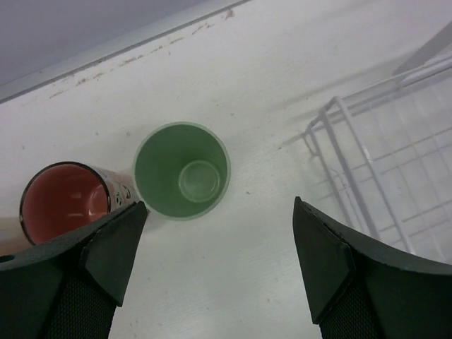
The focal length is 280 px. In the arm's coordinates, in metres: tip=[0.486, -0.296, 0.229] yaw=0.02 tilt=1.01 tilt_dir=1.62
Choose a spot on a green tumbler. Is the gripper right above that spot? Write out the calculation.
Green tumbler: pixel (181, 162)
Spot straight below the gripper: (229, 217)
Error right in the picture: about -0.060 m
Error up in the picture: about 0.067 m
Picture right, in the arm's axes = (cos(yaw), sin(yaw)) = (cos(0.02), sin(0.02)) = (1.000, 0.020)
Picture up, in the arm's axes = (-sin(yaw), cos(yaw)) = (-0.020, 1.000)
Move = error right * picture right + error up * picture up = -0.060 * (1.000, 0.020) + 0.067 * (-0.020, 1.000) = (-0.061, 0.066) m
Goal = tip + move = (0.486, -0.296) + (-0.061, 0.066) = (0.425, -0.230) m
Length of the move = sqrt((-0.061)^2 + 0.066^2) = 0.090 m
Lined up (within 0.02 m)? 0.090 >= 0.02, so no
